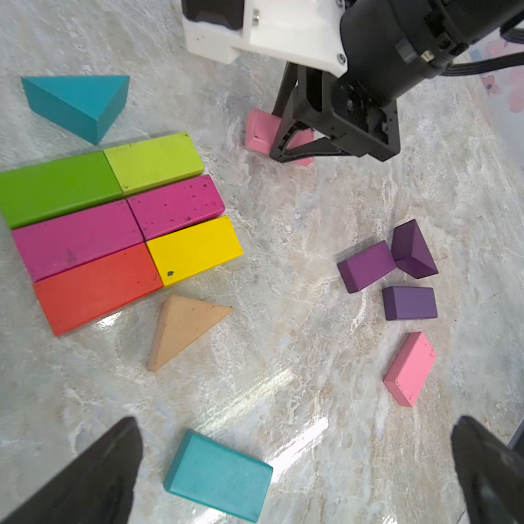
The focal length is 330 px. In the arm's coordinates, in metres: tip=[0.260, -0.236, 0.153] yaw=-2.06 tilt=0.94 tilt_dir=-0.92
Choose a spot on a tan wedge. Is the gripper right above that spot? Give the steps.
Tan wedge: pixel (183, 332)
Where the gripper would land: (188, 399)
Gap right in the image ~ -0.013 m
Gap up in the image ~ 0.036 m
Image right, in the arm's axes = (cos(yaw), sin(yaw)) = (cos(-2.06), sin(-2.06)) = (-0.470, -0.883)
Image up, in the arm's axes = (-sin(yaw), cos(yaw)) = (0.883, -0.470)
Move = gap right * image right + gap up * image up = -0.013 * (-0.470, -0.883) + 0.036 * (0.883, -0.470) = (0.038, -0.005) m
New position = tip + move = (0.260, -0.236) + (0.038, -0.005) = (0.298, -0.241) m
Length of the move = sqrt(0.038**2 + (-0.005)**2) = 0.038 m
Lined up (within 0.02 m)? 0.038 >= 0.02, so no
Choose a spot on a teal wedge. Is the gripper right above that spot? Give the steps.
Teal wedge: pixel (81, 101)
Where the gripper would land: (188, 399)
Gap right in the image ~ -0.089 m
Gap up in the image ~ 0.158 m
Image right, in the arm's axes = (cos(yaw), sin(yaw)) = (cos(-2.06), sin(-2.06)) = (-0.470, -0.883)
Image up, in the arm's axes = (-sin(yaw), cos(yaw)) = (0.883, -0.470)
Move = gap right * image right + gap up * image up = -0.089 * (-0.470, -0.883) + 0.158 * (0.883, -0.470) = (0.181, 0.004) m
New position = tip + move = (0.260, -0.236) + (0.181, 0.004) = (0.441, -0.232) m
Length of the move = sqrt(0.181**2 + 0.004**2) = 0.181 m
Lined up (within 0.02 m)? 0.181 >= 0.02, so no
